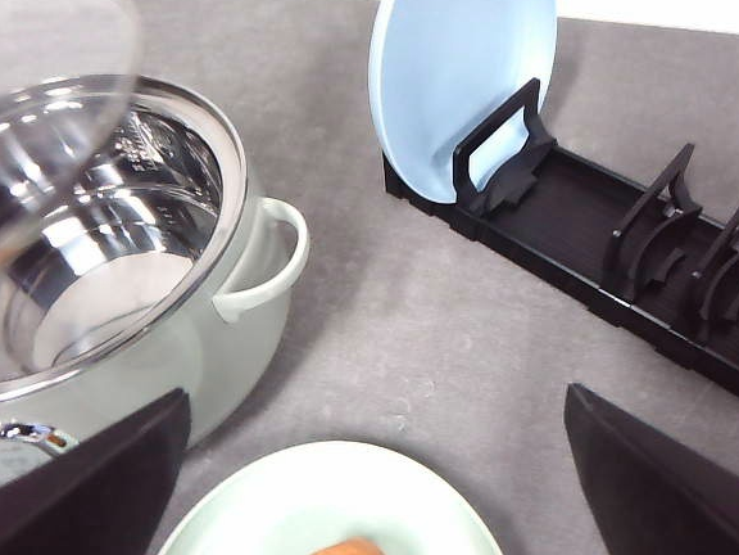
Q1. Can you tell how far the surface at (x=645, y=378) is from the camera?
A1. About 38.1 cm.

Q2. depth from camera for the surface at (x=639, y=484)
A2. The surface at (x=639, y=484) sits about 9.6 cm away.

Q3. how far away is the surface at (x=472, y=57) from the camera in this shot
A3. Depth: 44.1 cm.

